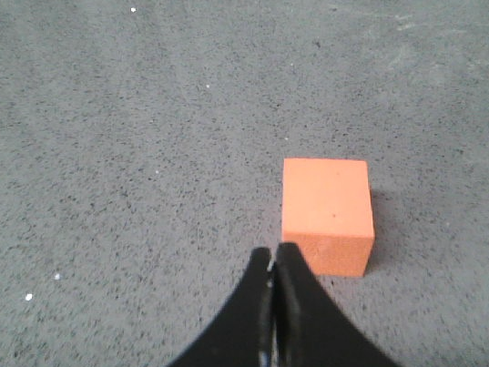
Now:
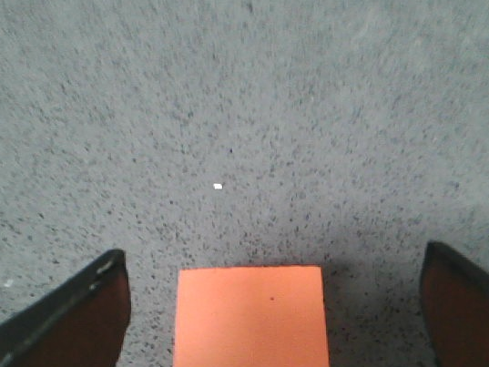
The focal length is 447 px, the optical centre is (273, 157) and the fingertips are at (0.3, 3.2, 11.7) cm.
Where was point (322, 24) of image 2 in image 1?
[368, 55]
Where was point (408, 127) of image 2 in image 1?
[428, 117]
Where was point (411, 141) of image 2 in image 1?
[429, 125]
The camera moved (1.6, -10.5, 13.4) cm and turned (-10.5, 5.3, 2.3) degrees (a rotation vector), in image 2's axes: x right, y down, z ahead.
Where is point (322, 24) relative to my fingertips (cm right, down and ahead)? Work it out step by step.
In image 1: (368, 55)
Lens distortion: small
With the camera's turn undone = (368, 55) rotated by (10.5, -5.3, -2.3) degrees = (324, -37)
Disparity in y = -37 - 24 = -61 px
Pixels from centre = -37 - 157 = -194 px
Depth = (focal length * move down - pixels from centre * move ahead) / disparity = (447 * (-10.5) - (-194) * 13.4) / (-61) = (-4693.5 - (-2599.6)) / (-61) = -2093.9 / (-61) = 34.3 cm
Right of the camera = (x - centre x) * depth / focal length = (322 - 273) * 34.3 / 447 = 3.8 cm
Down from the camera = (y - centre y) * depth / focal length = (24 - 157) * 34.3 / 447 = -10.2 cm
From the fingertips = (right, down, depth) - fingertips = (3.8, -10.2, 34.3) - (0.3, 3.2, 11.7) = (3.5, -13.4, 22.6) cm
Between the fingers? no
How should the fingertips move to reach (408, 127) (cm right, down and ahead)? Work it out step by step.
In image 1: (428, 117)
Lens distortion: small
With the camera's turn undone = (428, 117) rotated by (10.5, -5.3, -2.3) degrees = (384, 29)
Disparity in y = 29 - 127 = -98 px
Pixels from centre = 29 - 157 = -128 px
Depth = (focal length * move down - pixels from centre * move ahead) / disparity = (447 * (-10.5) - (-128) * 13.4) / (-98) = (-4693.5 - (-1715.2)) / (-98) = -2978.3 / (-98) = 30.4 cm
Right of the camera = (x - centre x) * depth / focal length = (408 - 273) * 30.4 / 447 = 9.2 cm
Down from the camera = (y - centre y) * depth / focal length = (127 - 157) * 30.4 / 447 = -2.0 cm
From the fingertips = (right, down, depth) - fingertips = (9.2, -2.0, 30.4) - (0.3, 3.2, 11.7) = (8.9, -5.2, 18.7) cm
Between the fingers? no
